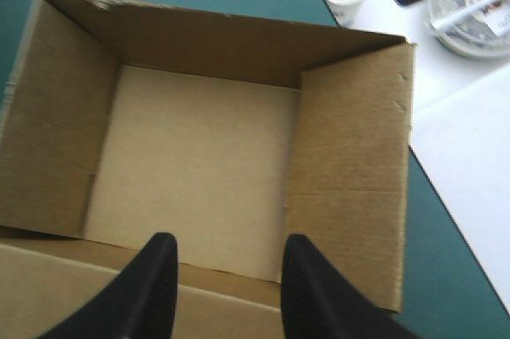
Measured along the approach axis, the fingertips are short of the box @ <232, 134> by 0.283 m.
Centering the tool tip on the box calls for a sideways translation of 0.005 m right.
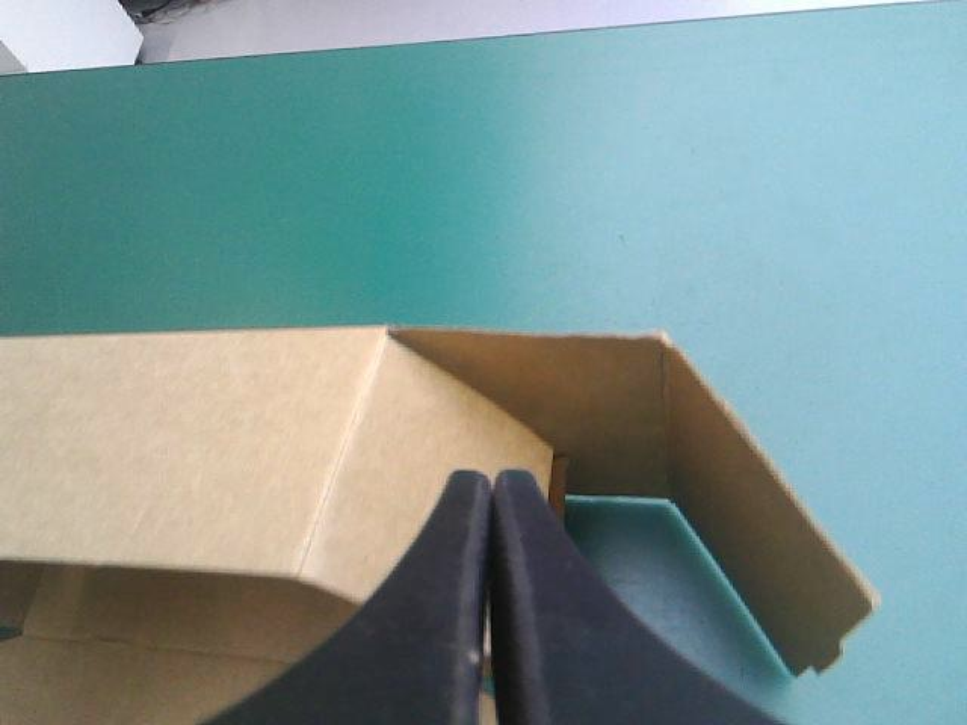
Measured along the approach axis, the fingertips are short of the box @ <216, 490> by 0.134 m.
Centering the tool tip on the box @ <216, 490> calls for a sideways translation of 0.099 m left.
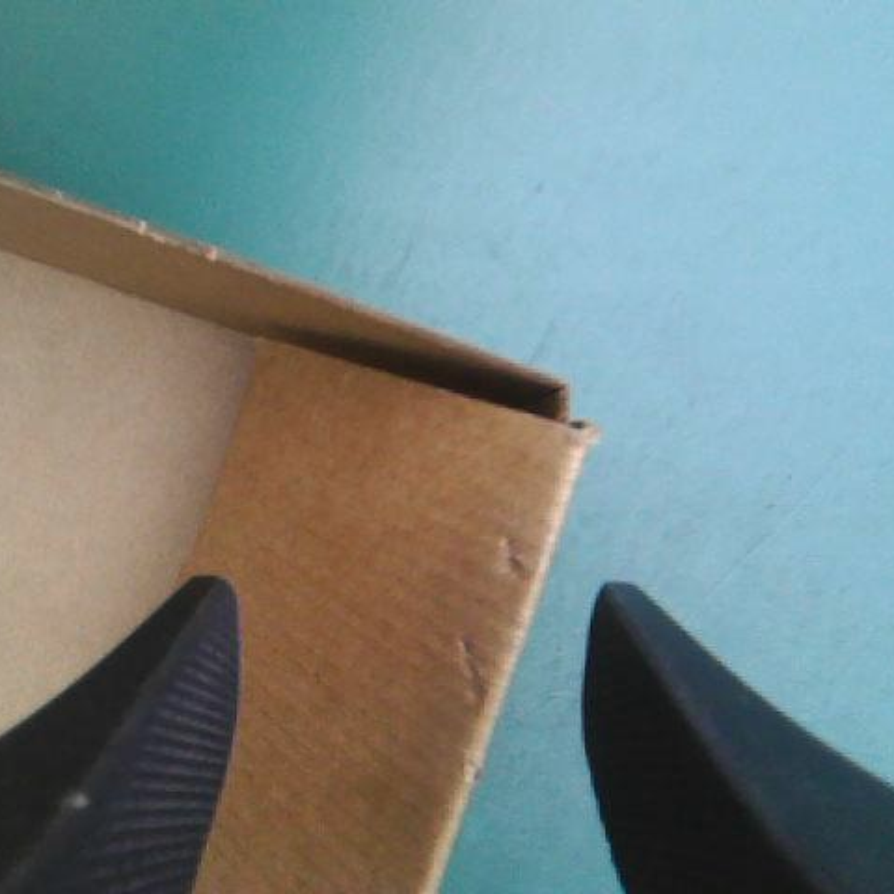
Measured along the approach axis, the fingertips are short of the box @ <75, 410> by 0.143 m.
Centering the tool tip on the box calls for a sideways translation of 0.095 m left.
